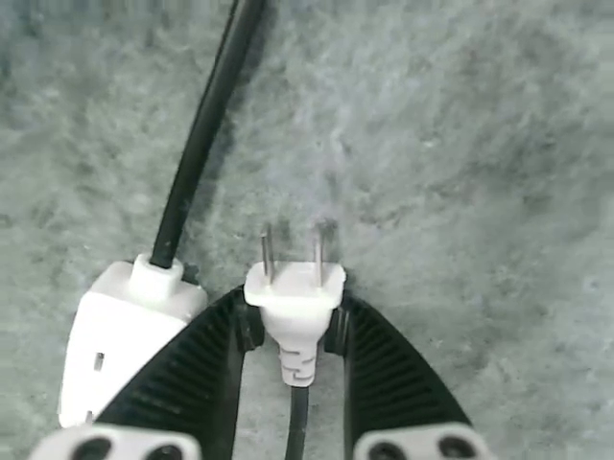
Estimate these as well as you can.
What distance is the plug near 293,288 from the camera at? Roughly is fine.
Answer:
4 inches.
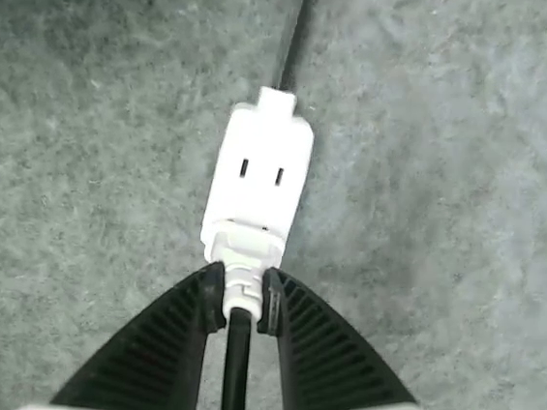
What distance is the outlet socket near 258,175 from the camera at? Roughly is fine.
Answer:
6 inches.
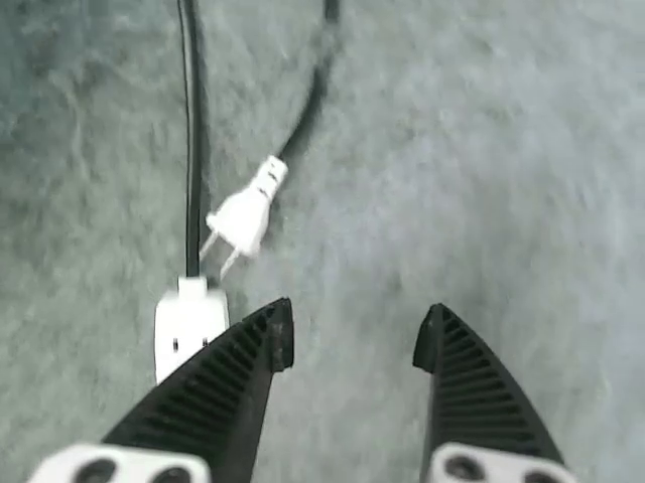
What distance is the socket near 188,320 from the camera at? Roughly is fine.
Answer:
7 inches.
